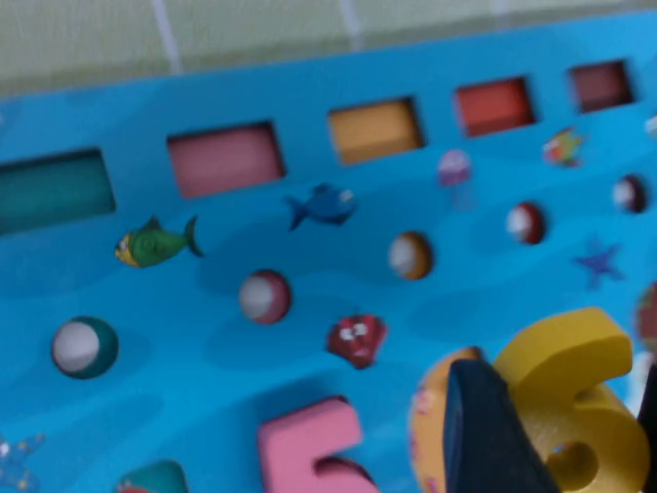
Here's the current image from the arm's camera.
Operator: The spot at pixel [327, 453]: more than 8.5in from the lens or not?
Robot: No
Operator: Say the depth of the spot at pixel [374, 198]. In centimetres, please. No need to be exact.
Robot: 15cm
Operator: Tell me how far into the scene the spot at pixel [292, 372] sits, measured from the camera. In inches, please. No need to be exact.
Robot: 6in
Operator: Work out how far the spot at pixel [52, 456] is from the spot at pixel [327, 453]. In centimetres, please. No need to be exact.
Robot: 5cm
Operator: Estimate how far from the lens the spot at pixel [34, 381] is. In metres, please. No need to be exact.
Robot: 0.12m
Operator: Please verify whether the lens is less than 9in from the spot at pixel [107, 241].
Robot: Yes
